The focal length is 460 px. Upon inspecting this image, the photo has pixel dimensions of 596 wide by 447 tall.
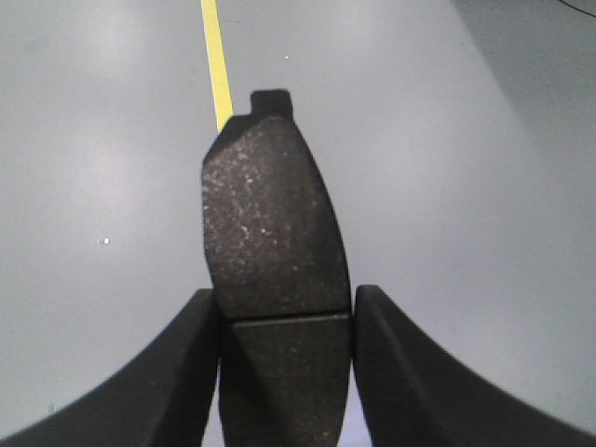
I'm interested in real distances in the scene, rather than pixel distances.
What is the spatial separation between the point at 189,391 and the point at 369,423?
40mm

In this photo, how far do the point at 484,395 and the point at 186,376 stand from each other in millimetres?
50

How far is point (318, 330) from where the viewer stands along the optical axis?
8.1 cm

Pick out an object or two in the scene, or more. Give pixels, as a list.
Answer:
- floor (466, 185)

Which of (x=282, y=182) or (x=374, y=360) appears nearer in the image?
(x=374, y=360)

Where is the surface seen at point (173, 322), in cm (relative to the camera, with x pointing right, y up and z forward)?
(-2.4, -2.6, 9.9)

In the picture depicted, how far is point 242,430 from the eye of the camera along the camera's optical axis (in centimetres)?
7.7

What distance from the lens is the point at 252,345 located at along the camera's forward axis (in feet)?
0.285

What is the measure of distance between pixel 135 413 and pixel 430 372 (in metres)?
0.047

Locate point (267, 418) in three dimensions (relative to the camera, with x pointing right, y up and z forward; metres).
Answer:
(-0.003, -0.036, 0.078)

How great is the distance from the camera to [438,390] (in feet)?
0.236

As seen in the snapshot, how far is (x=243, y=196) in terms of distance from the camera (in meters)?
0.110

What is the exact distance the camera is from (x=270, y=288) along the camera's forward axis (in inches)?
3.63

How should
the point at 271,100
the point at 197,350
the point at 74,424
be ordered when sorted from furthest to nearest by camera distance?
the point at 271,100
the point at 197,350
the point at 74,424

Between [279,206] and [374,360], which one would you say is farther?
[279,206]

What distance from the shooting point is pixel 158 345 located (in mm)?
88

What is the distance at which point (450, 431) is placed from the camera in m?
0.061

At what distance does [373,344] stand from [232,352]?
0.029 m
